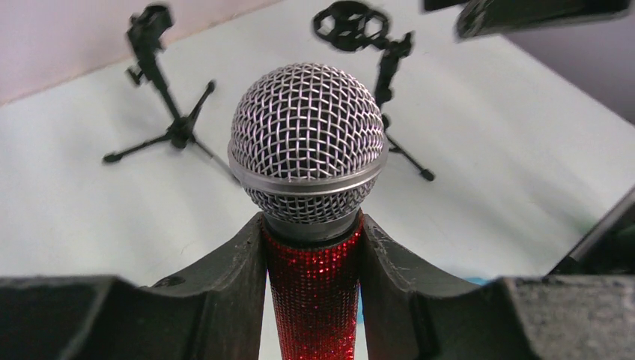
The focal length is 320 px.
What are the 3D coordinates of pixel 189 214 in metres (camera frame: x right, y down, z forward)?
(-0.182, 0.048, 0.448)

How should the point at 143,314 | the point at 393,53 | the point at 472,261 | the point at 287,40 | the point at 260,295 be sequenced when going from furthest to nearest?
1. the point at 287,40
2. the point at 472,261
3. the point at 393,53
4. the point at 260,295
5. the point at 143,314

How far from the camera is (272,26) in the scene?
2.160 ft

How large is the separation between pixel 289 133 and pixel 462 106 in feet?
1.854

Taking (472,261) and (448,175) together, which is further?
(448,175)

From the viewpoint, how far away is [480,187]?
0.490 metres

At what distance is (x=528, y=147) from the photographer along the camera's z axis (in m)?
0.532

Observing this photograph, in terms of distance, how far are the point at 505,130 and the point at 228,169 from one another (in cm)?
46.5

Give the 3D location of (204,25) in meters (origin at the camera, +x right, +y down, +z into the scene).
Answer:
(-0.239, -0.321, 0.662)

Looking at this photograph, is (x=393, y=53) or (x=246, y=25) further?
(x=246, y=25)

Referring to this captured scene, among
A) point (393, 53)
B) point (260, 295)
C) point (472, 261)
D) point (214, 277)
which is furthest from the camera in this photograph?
point (472, 261)

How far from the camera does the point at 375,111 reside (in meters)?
0.097

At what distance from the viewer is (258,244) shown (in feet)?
0.356

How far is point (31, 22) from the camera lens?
19.32 inches

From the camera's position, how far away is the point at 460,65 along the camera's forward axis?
0.624m

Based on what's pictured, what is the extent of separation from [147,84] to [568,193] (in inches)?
28.21

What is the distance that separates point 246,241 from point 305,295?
0.030 meters

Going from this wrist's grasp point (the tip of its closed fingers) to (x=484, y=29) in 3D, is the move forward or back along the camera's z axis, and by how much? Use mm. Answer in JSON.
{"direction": "forward", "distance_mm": 33}

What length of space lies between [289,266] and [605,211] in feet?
1.880

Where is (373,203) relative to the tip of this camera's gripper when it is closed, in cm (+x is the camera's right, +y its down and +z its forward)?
(7.9, 1.5, 31.9)

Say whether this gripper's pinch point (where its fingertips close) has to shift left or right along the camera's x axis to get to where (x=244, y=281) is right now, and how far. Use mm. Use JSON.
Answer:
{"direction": "left", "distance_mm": 19}

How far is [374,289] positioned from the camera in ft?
0.328

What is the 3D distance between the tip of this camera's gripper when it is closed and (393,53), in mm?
271

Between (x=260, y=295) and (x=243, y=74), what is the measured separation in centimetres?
54.2

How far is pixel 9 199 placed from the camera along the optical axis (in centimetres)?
44.7

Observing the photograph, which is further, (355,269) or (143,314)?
(355,269)

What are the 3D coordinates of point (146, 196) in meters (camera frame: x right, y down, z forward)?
(-0.248, 0.023, 0.458)
